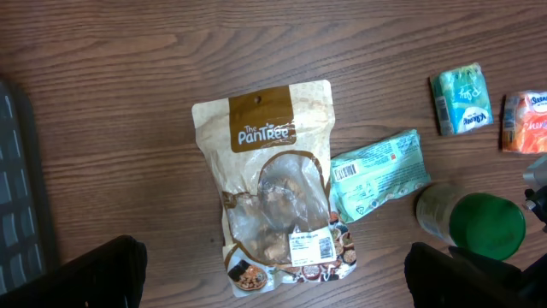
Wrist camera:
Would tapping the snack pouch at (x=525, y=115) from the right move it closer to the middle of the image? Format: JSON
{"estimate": "yes"}
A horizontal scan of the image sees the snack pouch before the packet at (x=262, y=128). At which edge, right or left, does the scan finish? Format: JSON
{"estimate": "left"}
